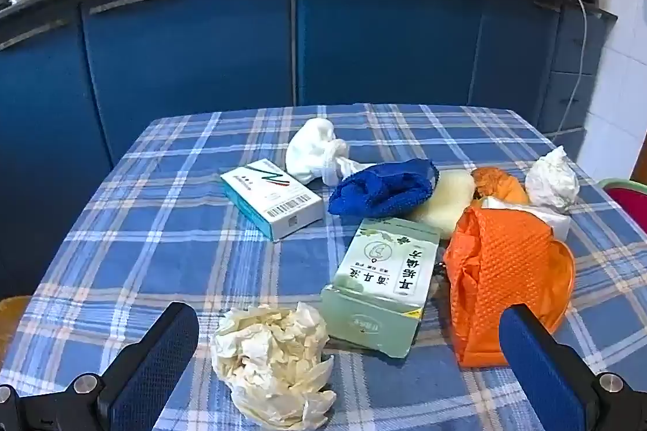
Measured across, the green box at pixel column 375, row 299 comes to 0.06 metres.
